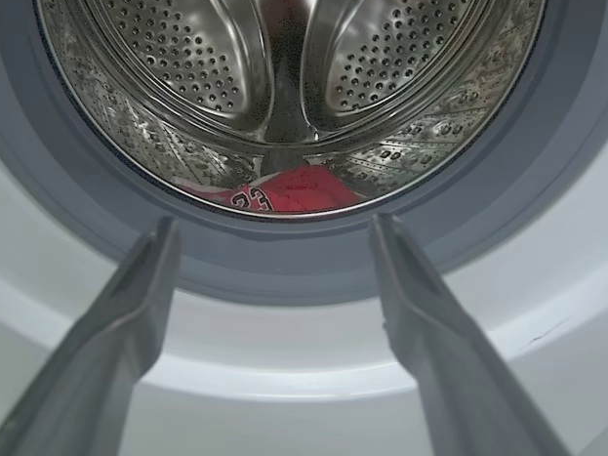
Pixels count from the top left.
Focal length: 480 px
What's the straight distance from the point at (177, 339) over to the point at (70, 113)? Measure in centimetres.
17.4 centimeters

How far does the point at (9, 232) lie from the point of view of this shot? Measure in centimetres.
28.6 centimeters

Please tell me the depth of the point at (177, 339) as seen from the camera. Measure in centimetres.
34.8 centimeters

Estimate how far from the lens the point at (70, 113) is. Measure in centimetres.
31.0 centimeters

Is distance camera to the point at (225, 309) smaller than 20 centimeters? Return a boolean.
false

Give me the depth of the point at (528, 348). Measure in centimetres.
33.0 centimeters

what is distance of the point at (524, 171) to the camera
Measure in centimetres.
27.0 centimeters

Give the depth of the point at (27, 119) relative to the camera. Measure in centimetres.
24.2 centimeters

